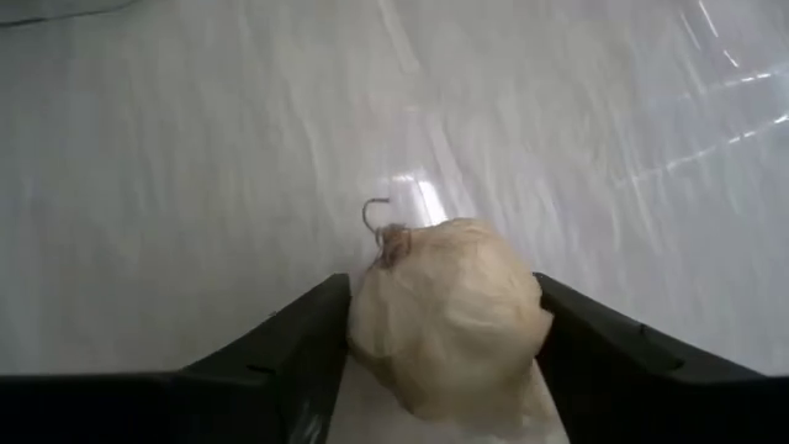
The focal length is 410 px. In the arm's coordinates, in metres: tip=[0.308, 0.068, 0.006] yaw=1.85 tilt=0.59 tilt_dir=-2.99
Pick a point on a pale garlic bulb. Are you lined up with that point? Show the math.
Pale garlic bulb: at (446, 312)
Spot straight below the gripper: (436, 292)
Error right in the picture ≈ -0.004 m
Error up in the picture ≈ -0.006 m
Picture right, in the arm's axes = (cos(yaw), sin(yaw)) = (cos(1.85), sin(1.85)) = (-0.276, 0.961)
Picture up, in the arm's axes = (-sin(yaw), cos(yaw)) = (-0.961, -0.276)
Move = error right * picture right + error up * picture up = -0.004 * (-0.276, 0.961) + (-0.006) * (-0.961, -0.276) = (0.007, -0.002) m
Goal = tip + move = (0.308, 0.068) + (0.007, -0.002) = (0.315, 0.066) m
Length of the move = sqrt(0.007^2 + (-0.002)^2) = 0.007 m
Lined up (within 0.02 m)? 0.007 < 0.02, so yes
